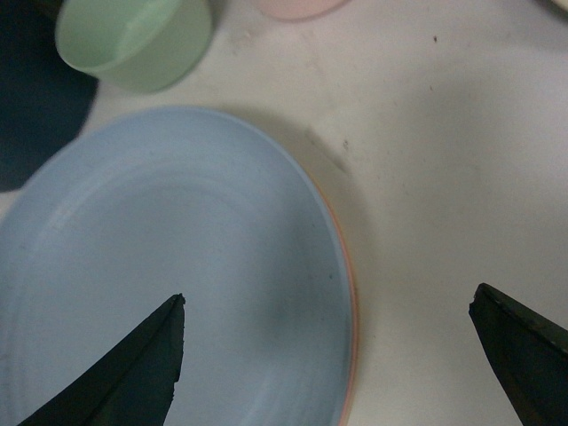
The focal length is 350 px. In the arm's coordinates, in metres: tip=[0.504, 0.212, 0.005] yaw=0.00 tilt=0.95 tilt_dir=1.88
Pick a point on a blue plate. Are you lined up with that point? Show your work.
Blue plate: at (164, 203)
Spot straight below the gripper: (357, 316)
Error right in the image ≈ -0.119 m
Error up in the image ≈ 0.072 m
Image right, in the arm's axes = (cos(yaw), sin(yaw)) = (cos(0.00), sin(0.00)) = (1.000, 0.000)
Image up, in the arm's axes = (-sin(yaw), cos(yaw)) = (0.000, 1.000)
Move = error right × image right + error up × image up = -0.119 × (1.000, 0.000) + 0.072 × (0.000, 1.000) = (-0.119, 0.072) m
Goal = tip + move = (0.504, 0.212) + (-0.119, 0.072) = (0.385, 0.284) m
Length of the move = √((-0.119)² + 0.072²) = 0.139 m
Lined up (within 0.02 m)? 0.139 ≥ 0.02, so no
